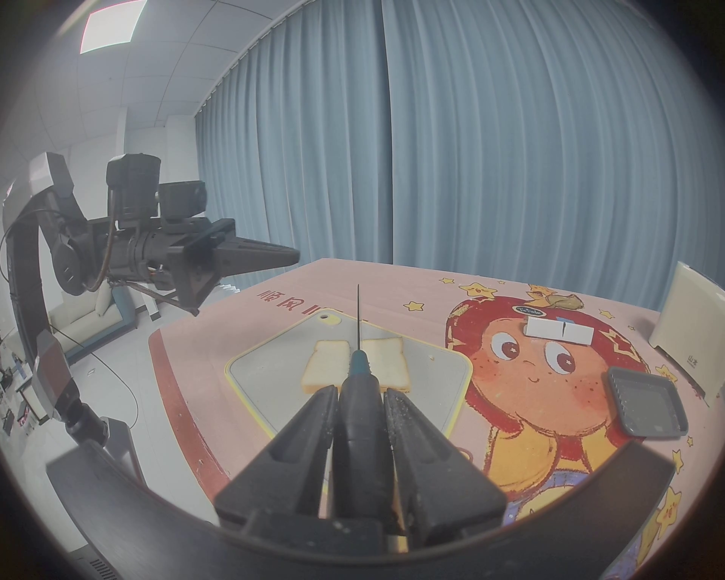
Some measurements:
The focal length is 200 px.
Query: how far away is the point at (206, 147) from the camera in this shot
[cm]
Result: About 181.2 centimetres
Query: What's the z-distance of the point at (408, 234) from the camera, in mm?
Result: About 1010 millimetres
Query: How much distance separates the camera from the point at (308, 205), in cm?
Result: About 131.9 centimetres
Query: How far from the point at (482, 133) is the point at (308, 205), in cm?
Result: About 115.1 centimetres
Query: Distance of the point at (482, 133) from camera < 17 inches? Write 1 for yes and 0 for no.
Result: 0
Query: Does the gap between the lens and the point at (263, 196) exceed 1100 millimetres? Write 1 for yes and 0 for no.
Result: 1
